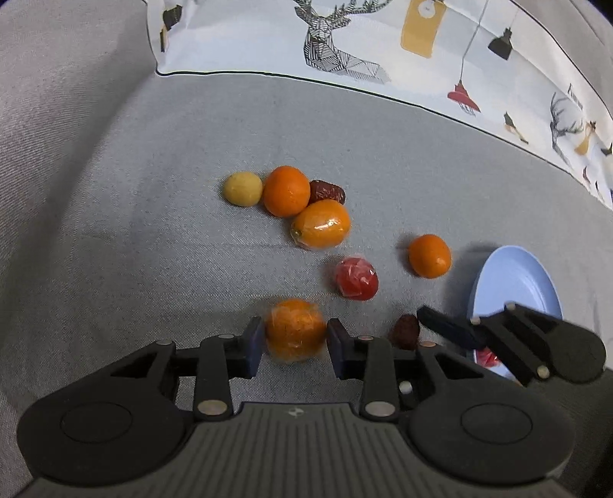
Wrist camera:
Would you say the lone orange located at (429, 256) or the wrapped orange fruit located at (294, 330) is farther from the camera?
the lone orange
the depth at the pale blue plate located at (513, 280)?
10.3 inches
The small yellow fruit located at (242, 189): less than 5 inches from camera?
no
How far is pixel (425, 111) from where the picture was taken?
13.0 inches
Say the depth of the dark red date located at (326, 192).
8.7 inches
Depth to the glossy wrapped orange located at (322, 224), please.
7.9 inches
